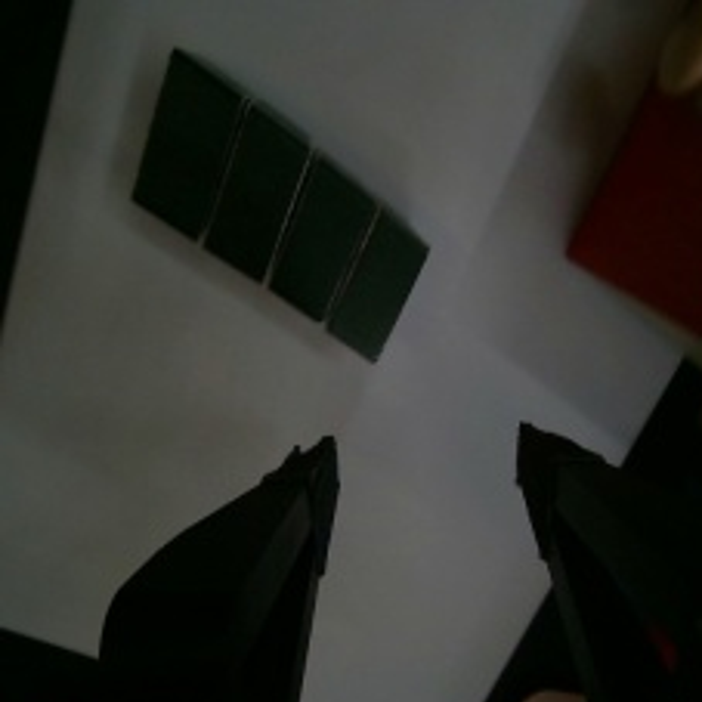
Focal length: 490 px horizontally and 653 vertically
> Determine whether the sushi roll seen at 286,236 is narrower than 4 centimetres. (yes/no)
yes
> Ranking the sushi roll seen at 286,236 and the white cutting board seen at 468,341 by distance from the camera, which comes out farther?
the white cutting board
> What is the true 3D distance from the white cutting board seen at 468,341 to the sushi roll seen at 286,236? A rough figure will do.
9 centimetres
